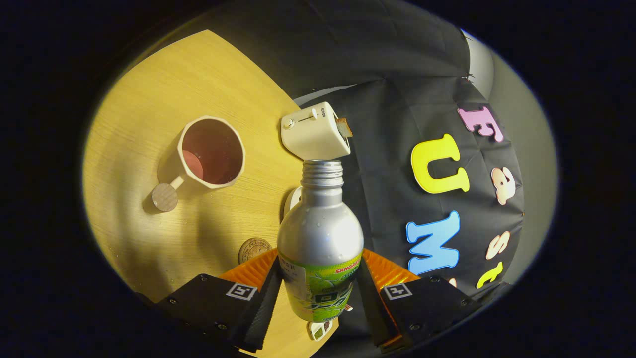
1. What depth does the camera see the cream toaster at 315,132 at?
around 15.5 inches
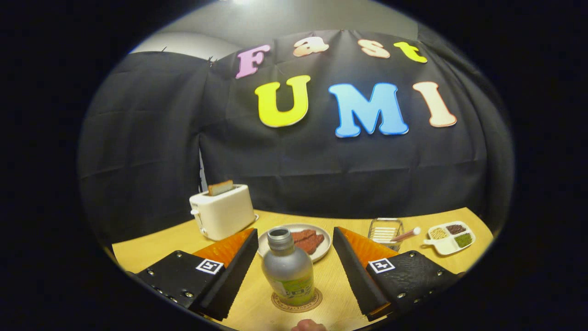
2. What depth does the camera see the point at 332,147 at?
around 22.6 inches
